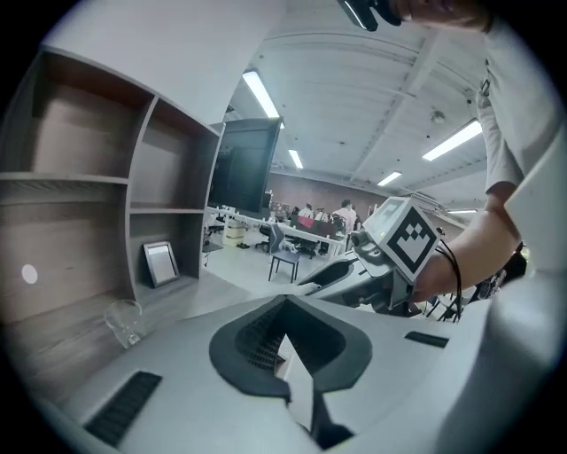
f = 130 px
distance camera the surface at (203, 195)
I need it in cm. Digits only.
43.4
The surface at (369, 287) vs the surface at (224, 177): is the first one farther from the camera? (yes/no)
no
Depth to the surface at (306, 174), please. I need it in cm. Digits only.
427.9
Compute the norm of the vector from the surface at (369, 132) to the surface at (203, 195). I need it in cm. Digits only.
302.1
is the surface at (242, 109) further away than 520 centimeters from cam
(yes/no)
no
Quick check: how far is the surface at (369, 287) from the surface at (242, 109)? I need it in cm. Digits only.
332.0
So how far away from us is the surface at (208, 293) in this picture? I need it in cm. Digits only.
41.5
